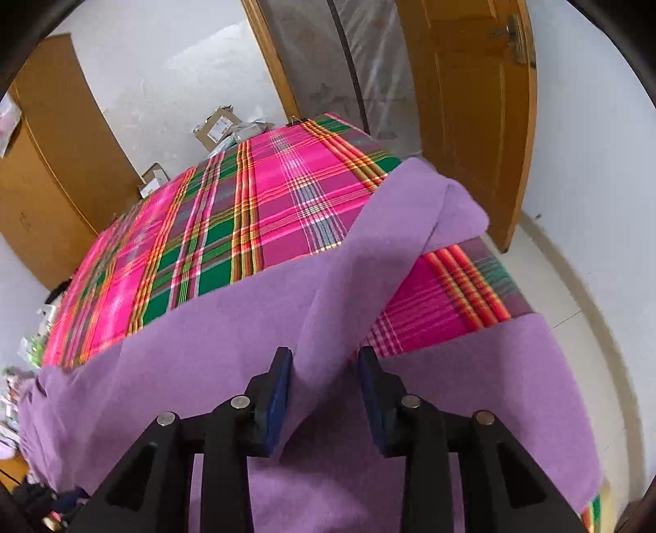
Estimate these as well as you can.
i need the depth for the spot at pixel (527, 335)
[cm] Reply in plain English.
About 10.5 cm.
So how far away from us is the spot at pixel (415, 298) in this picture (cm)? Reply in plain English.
Approximately 14.8 cm.
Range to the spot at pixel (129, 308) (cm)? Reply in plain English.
Roughly 22.9 cm.
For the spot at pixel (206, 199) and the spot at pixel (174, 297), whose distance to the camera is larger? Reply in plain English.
The spot at pixel (206, 199) is more distant.
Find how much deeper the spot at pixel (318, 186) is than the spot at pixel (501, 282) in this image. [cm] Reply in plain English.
Roughly 12.4 cm farther from the camera.
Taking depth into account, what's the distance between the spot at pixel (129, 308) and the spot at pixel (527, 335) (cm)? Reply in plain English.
Best guess: 36.4 cm.
